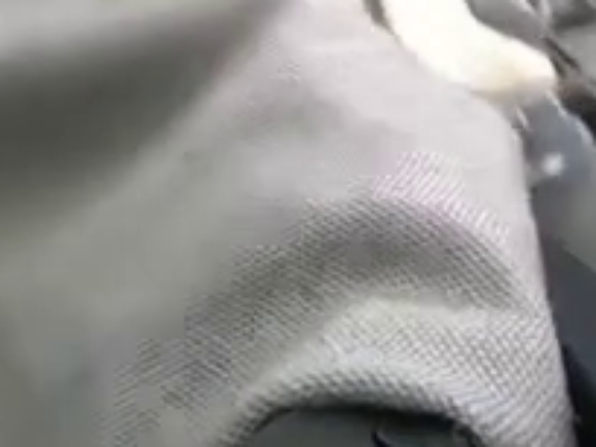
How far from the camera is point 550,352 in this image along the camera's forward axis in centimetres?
7.6

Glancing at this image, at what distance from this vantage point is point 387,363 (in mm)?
73

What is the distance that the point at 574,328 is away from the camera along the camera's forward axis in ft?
0.26

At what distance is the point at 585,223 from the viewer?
0.58m

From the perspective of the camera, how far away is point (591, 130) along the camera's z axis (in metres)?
0.63

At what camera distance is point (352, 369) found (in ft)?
0.24
